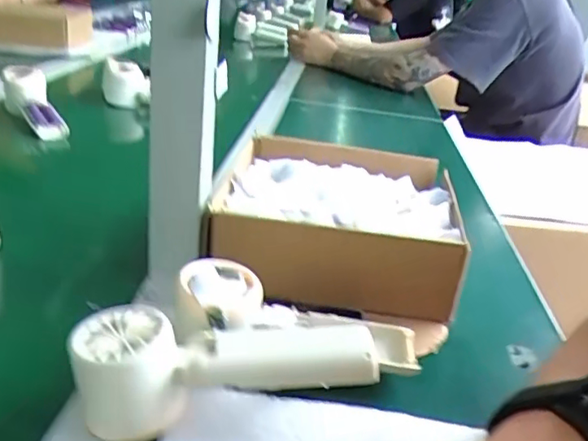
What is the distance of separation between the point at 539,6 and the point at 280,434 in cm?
126.3

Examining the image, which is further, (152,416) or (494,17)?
(494,17)

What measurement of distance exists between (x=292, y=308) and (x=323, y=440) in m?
0.105

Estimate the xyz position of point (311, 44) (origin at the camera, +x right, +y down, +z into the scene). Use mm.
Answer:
(47, -466, 1540)

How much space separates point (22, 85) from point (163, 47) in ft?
1.580

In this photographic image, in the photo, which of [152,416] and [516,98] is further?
[516,98]

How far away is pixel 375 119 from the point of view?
1.128 metres

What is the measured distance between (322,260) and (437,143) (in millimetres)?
868

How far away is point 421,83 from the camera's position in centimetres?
130.6

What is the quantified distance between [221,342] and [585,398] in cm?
19.3

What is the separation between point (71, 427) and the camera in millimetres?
323

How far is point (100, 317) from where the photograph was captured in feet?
1.087

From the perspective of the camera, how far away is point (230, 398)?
0.335m

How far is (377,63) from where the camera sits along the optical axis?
1.363 metres

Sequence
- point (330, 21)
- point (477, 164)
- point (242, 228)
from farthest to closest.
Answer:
point (330, 21)
point (477, 164)
point (242, 228)

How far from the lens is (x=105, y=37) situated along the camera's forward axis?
1.462 meters

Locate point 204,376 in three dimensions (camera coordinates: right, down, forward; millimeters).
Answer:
(-48, 83, 309)

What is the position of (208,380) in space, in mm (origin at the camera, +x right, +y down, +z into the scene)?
(-45, 85, 309)

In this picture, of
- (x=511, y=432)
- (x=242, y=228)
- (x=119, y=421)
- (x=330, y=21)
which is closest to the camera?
(x=511, y=432)

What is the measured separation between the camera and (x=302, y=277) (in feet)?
1.479

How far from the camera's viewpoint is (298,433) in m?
0.331

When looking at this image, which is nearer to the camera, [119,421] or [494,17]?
[119,421]

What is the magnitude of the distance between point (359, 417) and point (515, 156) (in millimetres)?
1022
